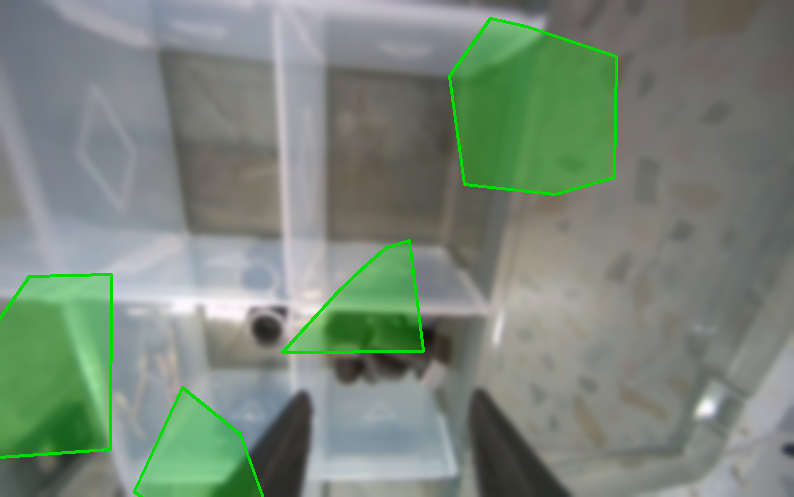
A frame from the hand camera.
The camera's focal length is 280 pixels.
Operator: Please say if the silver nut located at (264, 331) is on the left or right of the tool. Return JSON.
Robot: {"result": "left"}
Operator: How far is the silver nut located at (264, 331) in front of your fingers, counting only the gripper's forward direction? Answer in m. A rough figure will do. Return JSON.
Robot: {"result_m": 0.05}
